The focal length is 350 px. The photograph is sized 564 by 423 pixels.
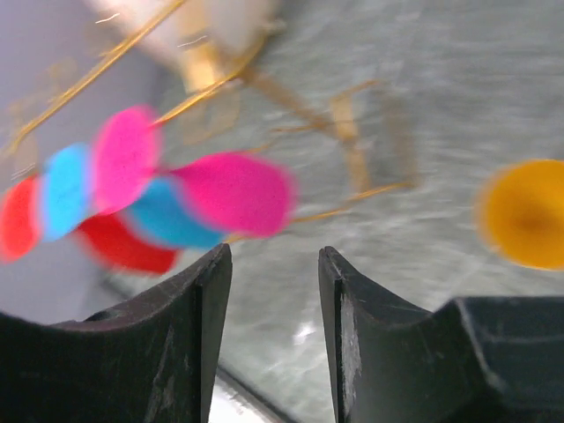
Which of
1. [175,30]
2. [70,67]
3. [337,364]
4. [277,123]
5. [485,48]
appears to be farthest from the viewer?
[70,67]

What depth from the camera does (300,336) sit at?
52.4cm

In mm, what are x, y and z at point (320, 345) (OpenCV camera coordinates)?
(46, 199, 506)

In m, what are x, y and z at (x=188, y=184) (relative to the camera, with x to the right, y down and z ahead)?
(-0.084, -0.020, 0.289)

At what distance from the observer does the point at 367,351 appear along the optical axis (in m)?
0.067

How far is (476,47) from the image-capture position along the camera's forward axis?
1.455 feet

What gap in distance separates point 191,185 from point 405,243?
0.299 metres

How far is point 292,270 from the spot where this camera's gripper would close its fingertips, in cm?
40.3

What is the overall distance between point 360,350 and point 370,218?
0.429 metres

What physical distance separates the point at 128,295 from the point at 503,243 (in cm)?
72.3

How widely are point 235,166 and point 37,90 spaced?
534 mm

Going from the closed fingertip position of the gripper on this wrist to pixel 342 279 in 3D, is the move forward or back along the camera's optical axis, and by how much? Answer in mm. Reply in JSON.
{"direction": "back", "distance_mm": 48}

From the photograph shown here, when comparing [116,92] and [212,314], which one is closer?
[212,314]

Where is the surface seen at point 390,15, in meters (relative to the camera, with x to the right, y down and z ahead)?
(0.152, -0.288, 0.510)

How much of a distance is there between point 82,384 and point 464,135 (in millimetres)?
480

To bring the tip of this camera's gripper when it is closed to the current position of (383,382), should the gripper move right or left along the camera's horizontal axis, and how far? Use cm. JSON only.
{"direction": "right", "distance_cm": 2.0}

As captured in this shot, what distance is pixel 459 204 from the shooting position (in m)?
0.433

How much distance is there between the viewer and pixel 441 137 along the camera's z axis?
453 mm

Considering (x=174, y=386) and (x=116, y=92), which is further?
(x=116, y=92)

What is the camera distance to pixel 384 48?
50.9cm

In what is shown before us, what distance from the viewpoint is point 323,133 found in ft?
1.788

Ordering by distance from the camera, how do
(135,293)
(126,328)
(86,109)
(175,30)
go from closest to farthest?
1. (126,328)
2. (175,30)
3. (86,109)
4. (135,293)

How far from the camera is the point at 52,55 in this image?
611 millimetres

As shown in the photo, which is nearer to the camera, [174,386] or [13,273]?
[174,386]

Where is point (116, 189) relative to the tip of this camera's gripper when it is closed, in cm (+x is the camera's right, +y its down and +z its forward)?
(-11.8, -3.1, 9.3)

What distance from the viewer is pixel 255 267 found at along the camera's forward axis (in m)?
0.583
